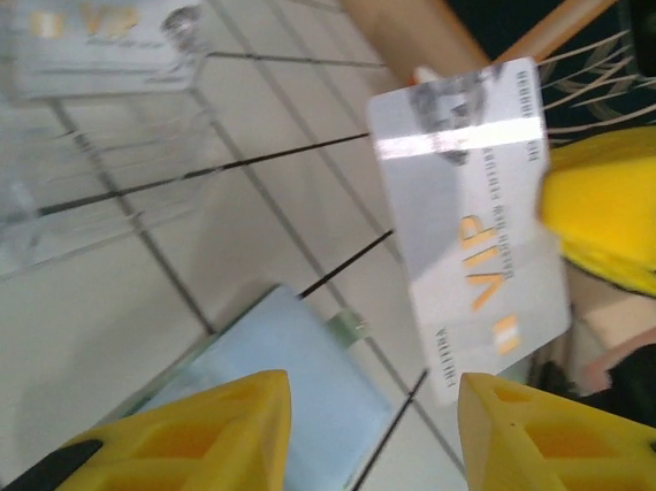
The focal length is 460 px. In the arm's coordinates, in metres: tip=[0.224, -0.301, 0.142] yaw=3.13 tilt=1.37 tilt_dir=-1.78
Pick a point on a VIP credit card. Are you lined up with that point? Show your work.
VIP credit card: at (472, 228)
Going straight down, the gripper lands: below the image
Gap right in the image ~ 0.014 m
Gap up in the image ~ 0.044 m
Image right, in the arm's axes = (cos(yaw), sin(yaw)) = (cos(3.13), sin(3.13)) = (-1.000, 0.012)
Image up, in the arm's axes = (-sin(yaw), cos(yaw)) = (-0.012, -1.000)
Move = gap right * image right + gap up * image up = 0.014 * (-1.000, 0.012) + 0.044 * (-0.012, -1.000) = (-0.015, -0.044) m
Target = tip + move = (0.224, -0.301) + (-0.015, -0.044) = (0.209, -0.345) m
Distance to move = sqrt((-0.015)**2 + (-0.044)**2) = 0.046 m
Lined up (within 0.02 m)? 0.046 >= 0.02, so no
